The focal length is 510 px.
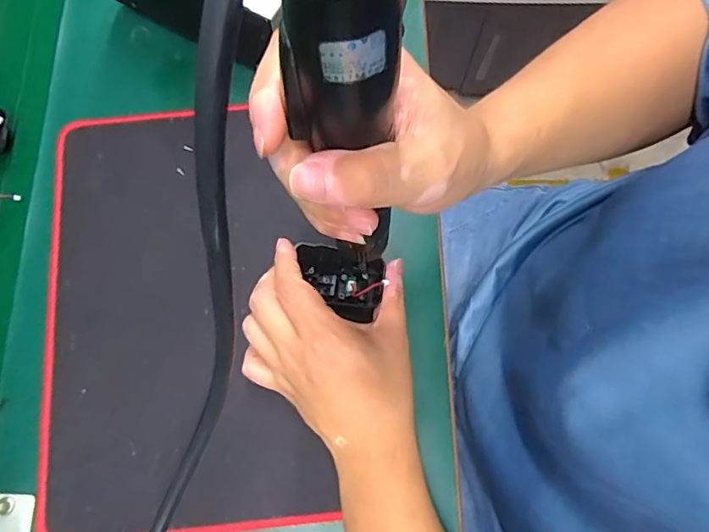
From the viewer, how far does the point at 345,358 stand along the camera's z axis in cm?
32.5

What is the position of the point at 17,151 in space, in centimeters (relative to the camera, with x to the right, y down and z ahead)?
(-30.1, -10.2, 44.2)

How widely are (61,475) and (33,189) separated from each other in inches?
9.21

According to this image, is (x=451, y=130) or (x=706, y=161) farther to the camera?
(x=706, y=161)

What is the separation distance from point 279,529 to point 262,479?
35mm

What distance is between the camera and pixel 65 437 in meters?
0.37

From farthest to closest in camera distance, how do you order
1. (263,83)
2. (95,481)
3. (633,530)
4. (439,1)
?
(439,1) > (95,481) > (633,530) > (263,83)

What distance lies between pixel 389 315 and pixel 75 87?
0.36 m

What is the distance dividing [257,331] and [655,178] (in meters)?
0.27

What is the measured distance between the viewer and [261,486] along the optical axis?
367 millimetres

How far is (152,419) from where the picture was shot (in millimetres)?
375

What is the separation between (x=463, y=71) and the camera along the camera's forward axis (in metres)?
1.13

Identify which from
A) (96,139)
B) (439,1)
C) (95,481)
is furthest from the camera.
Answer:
(439,1)

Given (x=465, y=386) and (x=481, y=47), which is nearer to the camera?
(x=465, y=386)

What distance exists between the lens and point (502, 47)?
3.444 feet

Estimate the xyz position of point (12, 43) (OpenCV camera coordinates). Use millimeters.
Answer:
(-327, -212, 472)

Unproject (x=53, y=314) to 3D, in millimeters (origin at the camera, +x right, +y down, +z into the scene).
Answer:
(-235, 38, 388)

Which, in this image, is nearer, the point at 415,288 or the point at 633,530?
the point at 633,530

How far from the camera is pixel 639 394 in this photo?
265 mm

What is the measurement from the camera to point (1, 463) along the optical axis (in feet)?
1.21

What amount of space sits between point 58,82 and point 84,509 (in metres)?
0.37

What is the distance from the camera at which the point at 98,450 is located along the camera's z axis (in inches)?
14.35

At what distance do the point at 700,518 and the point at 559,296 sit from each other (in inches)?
6.66
